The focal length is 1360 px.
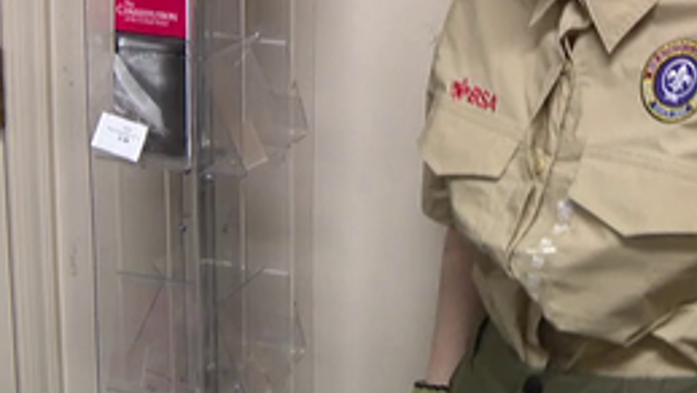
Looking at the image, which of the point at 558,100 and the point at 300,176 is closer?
the point at 558,100

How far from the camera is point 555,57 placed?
1285 mm

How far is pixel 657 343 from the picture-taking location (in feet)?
4.12

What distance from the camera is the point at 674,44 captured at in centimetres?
120

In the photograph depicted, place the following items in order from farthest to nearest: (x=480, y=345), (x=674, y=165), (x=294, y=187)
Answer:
(x=294, y=187) → (x=480, y=345) → (x=674, y=165)

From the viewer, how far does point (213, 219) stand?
62.3 inches

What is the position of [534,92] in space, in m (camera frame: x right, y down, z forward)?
(0.18, -0.10, 1.31)

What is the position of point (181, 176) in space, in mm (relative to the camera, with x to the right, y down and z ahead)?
(-190, -24, 1597)

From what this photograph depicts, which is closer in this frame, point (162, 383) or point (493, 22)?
point (493, 22)

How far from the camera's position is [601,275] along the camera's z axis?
121 cm

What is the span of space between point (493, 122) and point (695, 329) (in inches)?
11.0

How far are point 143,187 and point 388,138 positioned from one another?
0.30 meters

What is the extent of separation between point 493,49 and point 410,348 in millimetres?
542

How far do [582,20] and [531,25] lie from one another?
82 mm

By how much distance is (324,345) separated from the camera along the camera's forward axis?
70.8 inches

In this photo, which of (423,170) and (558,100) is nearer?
(558,100)

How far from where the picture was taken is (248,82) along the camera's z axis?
155cm

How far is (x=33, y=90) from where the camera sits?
70.2 inches

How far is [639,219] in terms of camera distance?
1171mm

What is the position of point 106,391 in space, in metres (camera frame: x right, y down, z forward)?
(-0.29, 0.23, 1.71)

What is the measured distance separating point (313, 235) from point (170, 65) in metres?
0.38

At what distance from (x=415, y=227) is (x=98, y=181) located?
1.28ft

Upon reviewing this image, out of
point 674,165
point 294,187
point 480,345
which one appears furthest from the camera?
point 294,187
